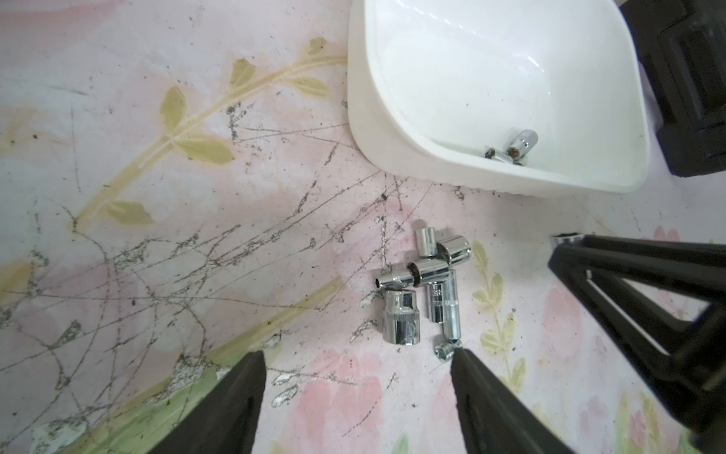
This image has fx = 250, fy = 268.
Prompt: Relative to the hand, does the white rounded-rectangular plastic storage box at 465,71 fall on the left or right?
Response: It's right for the white rounded-rectangular plastic storage box at 465,71.

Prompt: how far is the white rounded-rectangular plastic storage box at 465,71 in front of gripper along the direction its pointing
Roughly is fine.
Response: 19 centimetres or so.

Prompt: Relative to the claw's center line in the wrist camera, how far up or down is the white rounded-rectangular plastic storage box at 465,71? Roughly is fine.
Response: You need 10 centimetres up.

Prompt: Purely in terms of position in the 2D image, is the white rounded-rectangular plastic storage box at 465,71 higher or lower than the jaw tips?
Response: In the 2D image, the white rounded-rectangular plastic storage box at 465,71 appears higher than the jaw tips.

